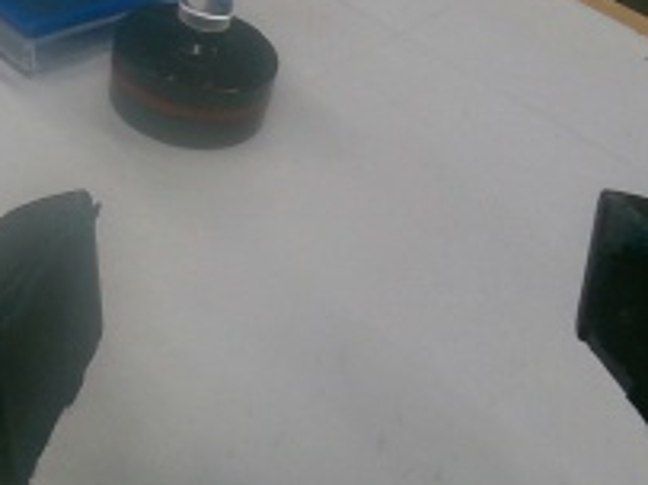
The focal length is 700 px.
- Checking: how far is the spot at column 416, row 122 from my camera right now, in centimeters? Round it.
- About 26 centimeters
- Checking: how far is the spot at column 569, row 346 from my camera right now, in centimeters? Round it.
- About 20 centimeters
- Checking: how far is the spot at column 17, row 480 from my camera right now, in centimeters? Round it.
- About 7 centimeters
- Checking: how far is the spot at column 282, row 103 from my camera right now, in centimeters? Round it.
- About 24 centimeters
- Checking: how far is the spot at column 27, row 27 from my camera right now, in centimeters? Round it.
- About 21 centimeters
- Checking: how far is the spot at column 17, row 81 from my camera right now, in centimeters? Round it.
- About 21 centimeters
